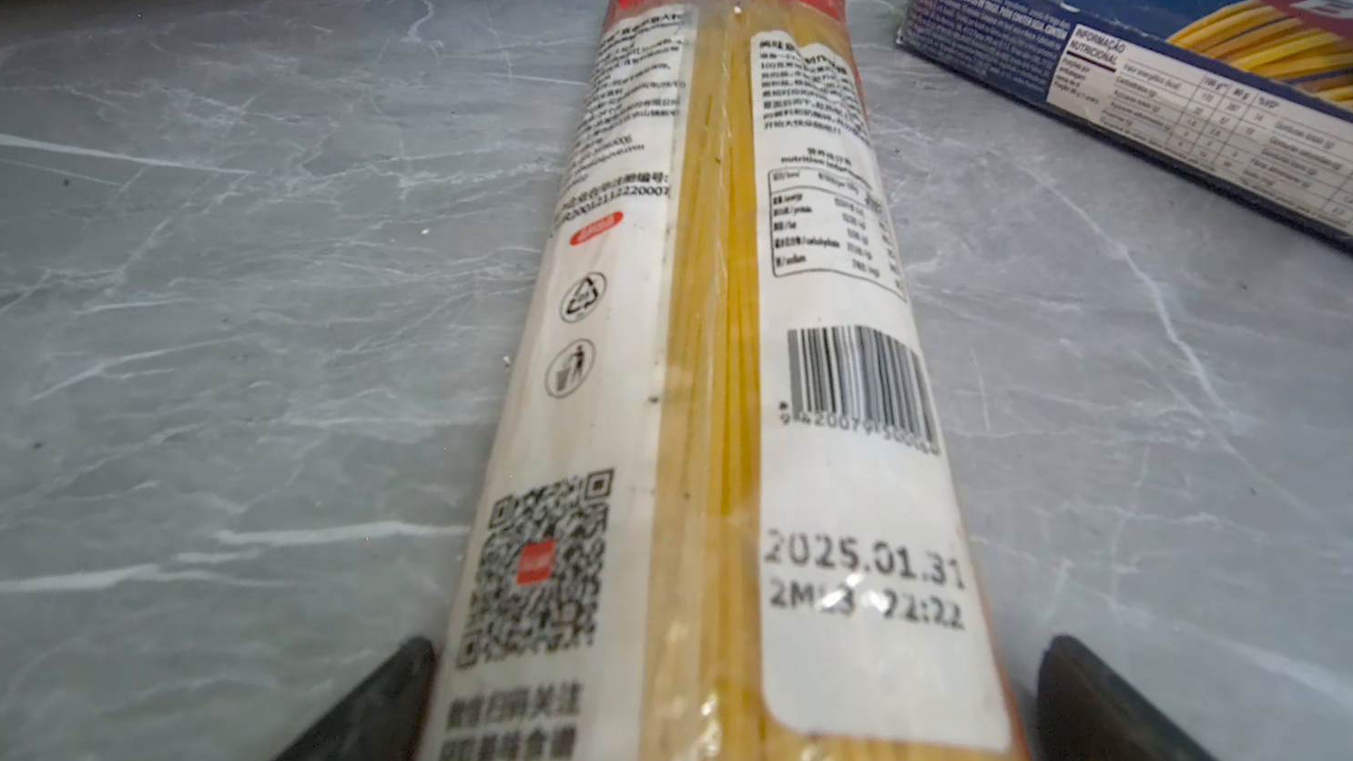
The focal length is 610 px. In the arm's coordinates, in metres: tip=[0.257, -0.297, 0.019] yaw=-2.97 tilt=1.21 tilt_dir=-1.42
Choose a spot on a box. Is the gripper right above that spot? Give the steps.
Box: pixel (1247, 65)
Going straight down, the gripper lands at: (738, 679)
Error right in the picture ≈ 0.136 m
Error up in the picture ≈ 0.129 m
Picture right, in the arm's axes = (cos(yaw), sin(yaw)) = (cos(-2.97), sin(-2.97)) = (-0.985, -0.171)
Picture up, in the arm's axes = (-sin(yaw), cos(yaw)) = (0.171, -0.985)
Move = error right * picture right + error up * picture up = 0.136 * (-0.985, -0.171) + 0.129 * (0.171, -0.985) = (-0.112, -0.150) m
Target = tip + move = (0.257, -0.297) + (-0.112, -0.150) = (0.145, -0.447) m
Length of the move = sqrt((-0.112)^2 + (-0.150)^2) = 0.187 m
Lined up (within 0.02 m)? 0.187 >= 0.02, so no
